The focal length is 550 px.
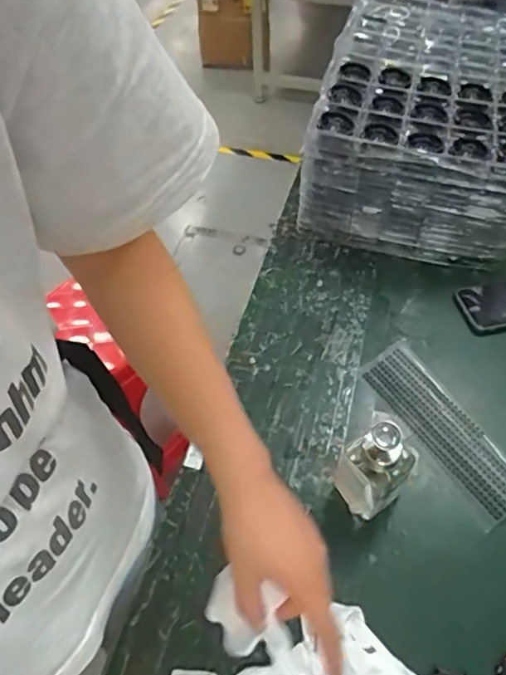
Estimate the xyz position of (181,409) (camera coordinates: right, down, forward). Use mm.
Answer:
(-53, 54, 419)

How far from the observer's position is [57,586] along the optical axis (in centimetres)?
40.6

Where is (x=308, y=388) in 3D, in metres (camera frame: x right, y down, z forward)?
(0.066, 0.061, 0.659)

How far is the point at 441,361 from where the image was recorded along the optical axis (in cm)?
69.8

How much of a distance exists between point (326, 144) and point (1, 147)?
20.98 inches

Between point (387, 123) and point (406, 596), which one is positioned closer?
point (406, 596)

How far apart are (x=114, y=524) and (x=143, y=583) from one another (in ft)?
0.314

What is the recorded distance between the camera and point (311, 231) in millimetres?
819

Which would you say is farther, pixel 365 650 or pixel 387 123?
pixel 387 123

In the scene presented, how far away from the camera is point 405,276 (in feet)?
2.552

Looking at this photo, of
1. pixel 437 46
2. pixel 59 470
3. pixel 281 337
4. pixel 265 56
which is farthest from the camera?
pixel 265 56

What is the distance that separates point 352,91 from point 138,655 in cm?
72.5

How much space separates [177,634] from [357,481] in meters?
0.209

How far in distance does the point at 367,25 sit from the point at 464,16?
174mm

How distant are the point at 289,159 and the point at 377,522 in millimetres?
1882

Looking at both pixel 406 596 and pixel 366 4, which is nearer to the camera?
pixel 406 596

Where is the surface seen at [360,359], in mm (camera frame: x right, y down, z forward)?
(135, 28, 687)

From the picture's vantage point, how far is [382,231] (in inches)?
30.91

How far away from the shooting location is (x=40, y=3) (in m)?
0.235

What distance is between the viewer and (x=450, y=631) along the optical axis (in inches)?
19.35

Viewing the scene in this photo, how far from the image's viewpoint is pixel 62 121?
275mm

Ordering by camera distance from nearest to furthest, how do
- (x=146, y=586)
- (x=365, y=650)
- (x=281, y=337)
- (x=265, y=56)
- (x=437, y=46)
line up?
(x=365, y=650), (x=146, y=586), (x=281, y=337), (x=437, y=46), (x=265, y=56)

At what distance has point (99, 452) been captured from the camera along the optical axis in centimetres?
43.8
